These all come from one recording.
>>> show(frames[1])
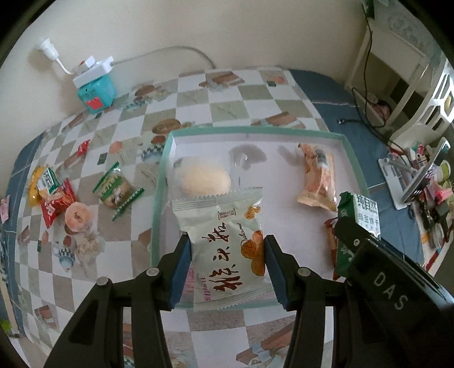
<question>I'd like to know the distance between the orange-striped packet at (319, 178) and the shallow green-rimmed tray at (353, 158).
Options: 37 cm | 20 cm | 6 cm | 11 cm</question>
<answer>11 cm</answer>
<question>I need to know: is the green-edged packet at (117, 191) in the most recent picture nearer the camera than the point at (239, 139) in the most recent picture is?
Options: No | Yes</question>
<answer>Yes</answer>
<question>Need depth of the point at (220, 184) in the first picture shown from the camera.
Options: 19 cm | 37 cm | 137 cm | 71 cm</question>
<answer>19 cm</answer>
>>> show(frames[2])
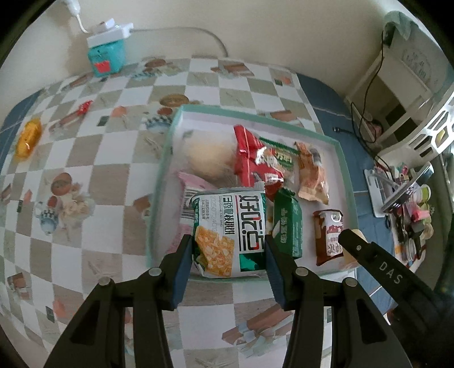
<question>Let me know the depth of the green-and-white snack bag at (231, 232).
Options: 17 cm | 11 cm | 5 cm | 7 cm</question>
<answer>11 cm</answer>
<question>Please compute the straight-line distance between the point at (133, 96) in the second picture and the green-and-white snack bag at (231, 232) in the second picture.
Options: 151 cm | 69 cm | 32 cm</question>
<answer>32 cm</answer>
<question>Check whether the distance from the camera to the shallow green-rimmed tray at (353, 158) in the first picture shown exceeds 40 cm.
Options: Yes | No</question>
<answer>No</answer>
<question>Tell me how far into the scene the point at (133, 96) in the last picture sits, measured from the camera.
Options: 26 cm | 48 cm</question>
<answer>26 cm</answer>
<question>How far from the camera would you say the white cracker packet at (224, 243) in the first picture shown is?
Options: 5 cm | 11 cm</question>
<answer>11 cm</answer>
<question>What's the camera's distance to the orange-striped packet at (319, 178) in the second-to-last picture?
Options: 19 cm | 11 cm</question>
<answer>19 cm</answer>
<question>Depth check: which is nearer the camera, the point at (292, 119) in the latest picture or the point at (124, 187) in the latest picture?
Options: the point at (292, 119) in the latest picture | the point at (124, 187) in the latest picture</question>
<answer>the point at (124, 187) in the latest picture</answer>
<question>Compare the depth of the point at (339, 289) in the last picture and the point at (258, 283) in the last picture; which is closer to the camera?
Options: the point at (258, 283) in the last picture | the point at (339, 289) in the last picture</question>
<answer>the point at (339, 289) in the last picture</answer>
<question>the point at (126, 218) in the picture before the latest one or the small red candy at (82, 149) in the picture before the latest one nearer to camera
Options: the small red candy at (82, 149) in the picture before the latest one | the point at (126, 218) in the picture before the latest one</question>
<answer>the point at (126, 218) in the picture before the latest one</answer>
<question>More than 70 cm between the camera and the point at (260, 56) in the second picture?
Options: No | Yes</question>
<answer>No</answer>
